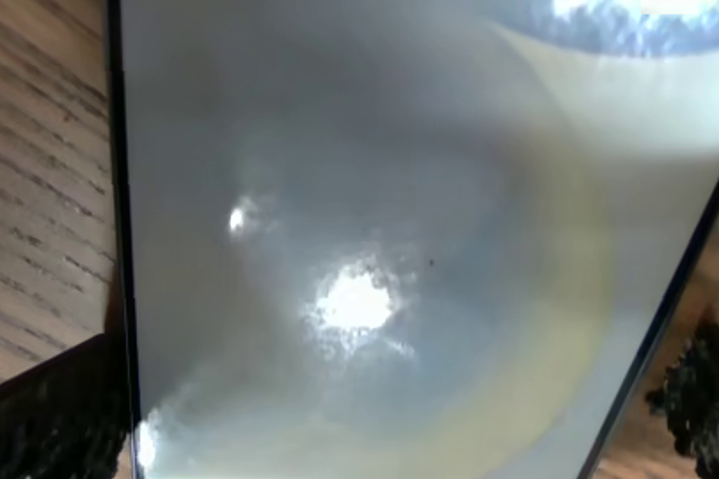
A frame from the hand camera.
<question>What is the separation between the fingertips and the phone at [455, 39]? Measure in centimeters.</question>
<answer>5.5 cm.</answer>
